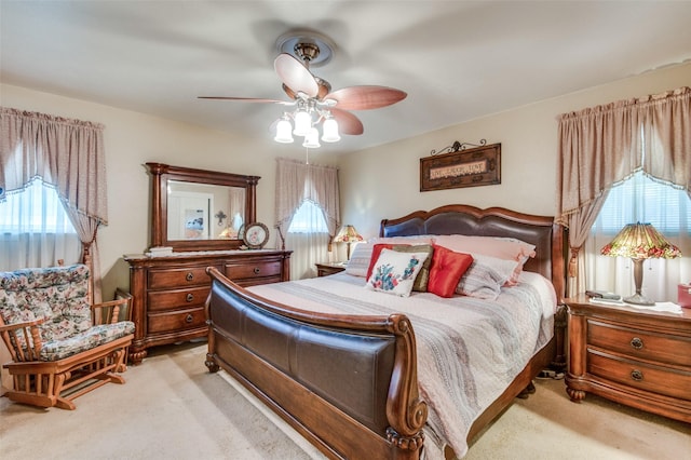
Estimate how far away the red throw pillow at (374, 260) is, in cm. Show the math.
Endpoints: (392, 244), (366, 279)
Physical size ≈ 41.9 cm
Size in pixels = sqrt((392 - 366)^2 + (279 - 244)^2) = 44 px
Focal length ≈ 310 px
Depth = focal length * physical size / size in pixels = 310 * 41.9 / 44 = 295.2 cm
